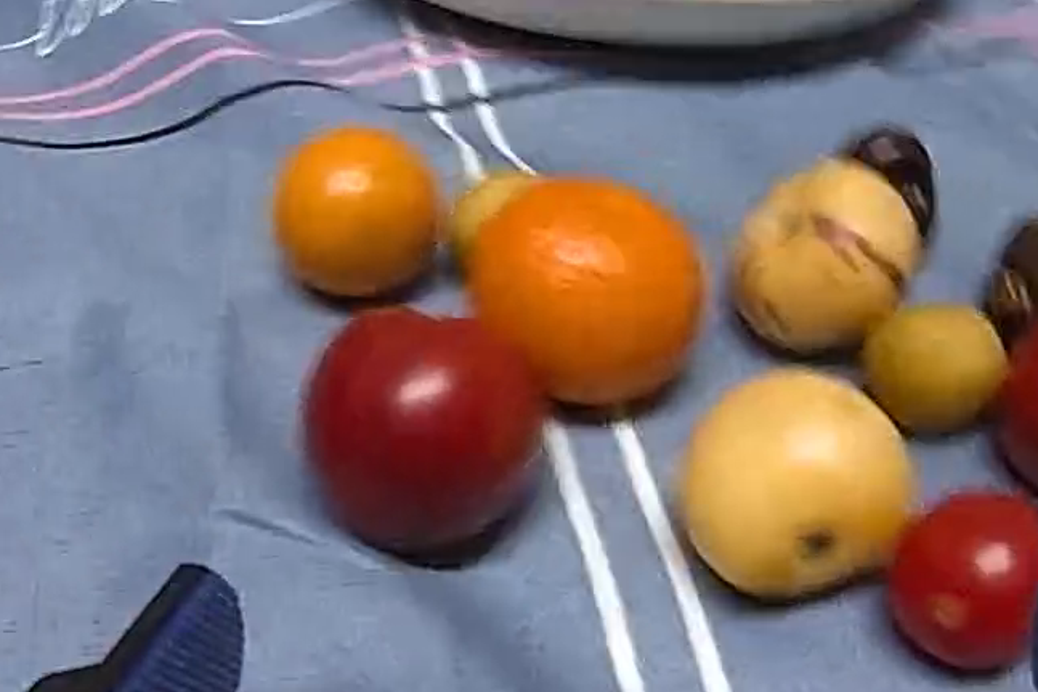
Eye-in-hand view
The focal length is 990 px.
Reading the photo right to left like a line of Arabic text, do you come to the tan fruit located at (796, 492) before or after the photo's centre? Answer: before
If pixel rows were numbered from the bottom of the photo upward, which of the small yellow fruit located at (931, 368) or the tan fruit located at (796, 492) would sit on a lower-numbered row? Answer: the tan fruit
